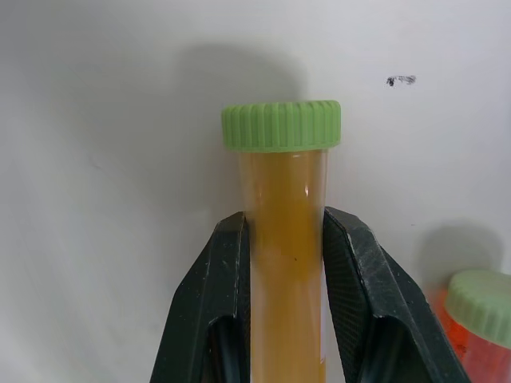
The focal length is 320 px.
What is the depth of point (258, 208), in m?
0.086
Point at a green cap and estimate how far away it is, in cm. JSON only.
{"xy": [307, 125], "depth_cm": 7.4}
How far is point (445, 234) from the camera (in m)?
0.118
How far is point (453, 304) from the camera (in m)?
0.110
